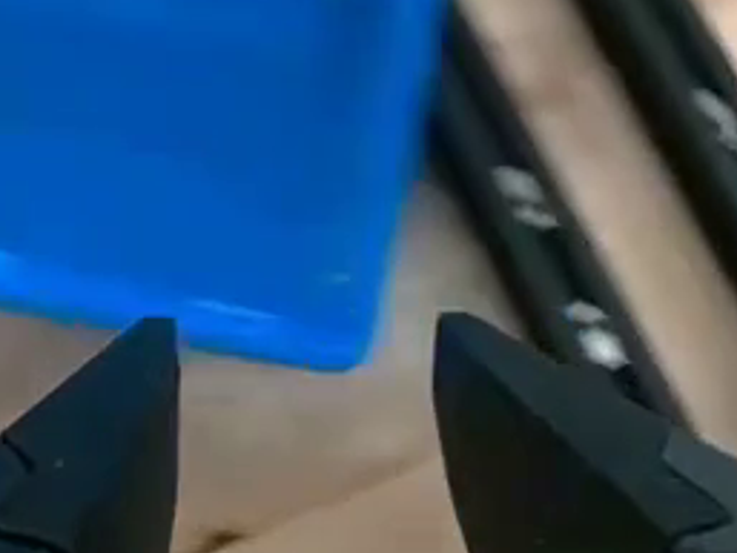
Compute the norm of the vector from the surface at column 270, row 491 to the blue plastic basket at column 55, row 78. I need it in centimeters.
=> ~12.3 cm
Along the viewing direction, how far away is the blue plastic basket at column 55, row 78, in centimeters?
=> ~24.2 cm
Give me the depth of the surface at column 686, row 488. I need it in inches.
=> ~2.8 in
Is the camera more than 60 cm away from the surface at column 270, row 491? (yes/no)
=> no
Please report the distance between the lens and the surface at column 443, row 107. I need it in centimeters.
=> ~24.4 cm
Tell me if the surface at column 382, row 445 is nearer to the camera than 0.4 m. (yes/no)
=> yes
